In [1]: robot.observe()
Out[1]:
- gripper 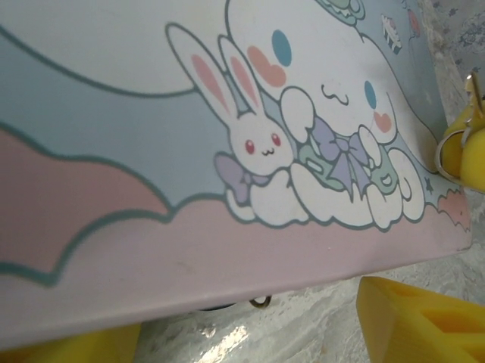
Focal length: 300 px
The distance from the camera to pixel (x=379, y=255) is 65 millimeters.
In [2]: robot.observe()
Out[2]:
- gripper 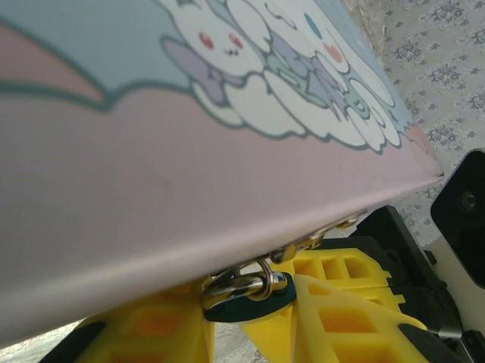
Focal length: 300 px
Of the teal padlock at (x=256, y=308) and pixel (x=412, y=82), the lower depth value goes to the teal padlock at (x=256, y=308).
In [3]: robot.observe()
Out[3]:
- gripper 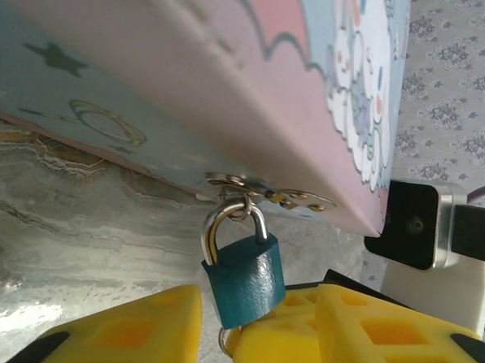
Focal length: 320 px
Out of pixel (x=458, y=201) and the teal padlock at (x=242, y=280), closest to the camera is the teal padlock at (x=242, y=280).
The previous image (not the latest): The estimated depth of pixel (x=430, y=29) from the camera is 578 millimeters.
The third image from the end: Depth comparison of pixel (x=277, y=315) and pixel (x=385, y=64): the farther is pixel (x=277, y=315).
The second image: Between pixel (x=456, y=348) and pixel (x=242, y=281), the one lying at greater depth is pixel (x=456, y=348).
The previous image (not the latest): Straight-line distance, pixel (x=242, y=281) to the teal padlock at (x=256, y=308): 10 millimeters.
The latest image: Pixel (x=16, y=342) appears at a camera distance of 97 millimeters.
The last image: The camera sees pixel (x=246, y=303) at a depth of 102 millimeters.
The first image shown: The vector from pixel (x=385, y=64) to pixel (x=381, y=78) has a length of 7 millimeters.
